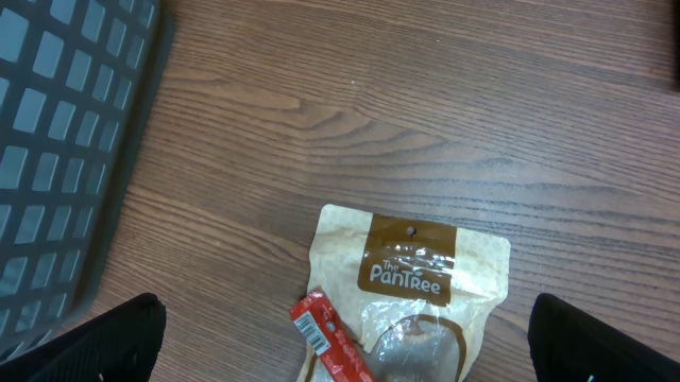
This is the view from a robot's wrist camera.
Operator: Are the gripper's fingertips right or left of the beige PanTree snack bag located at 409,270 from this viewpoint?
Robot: Left.
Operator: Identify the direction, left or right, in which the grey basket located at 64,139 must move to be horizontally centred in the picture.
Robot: Right.
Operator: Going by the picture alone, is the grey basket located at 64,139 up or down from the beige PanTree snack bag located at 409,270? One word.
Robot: Up.
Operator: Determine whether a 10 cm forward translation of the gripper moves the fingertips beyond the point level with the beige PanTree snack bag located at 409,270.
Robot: No.
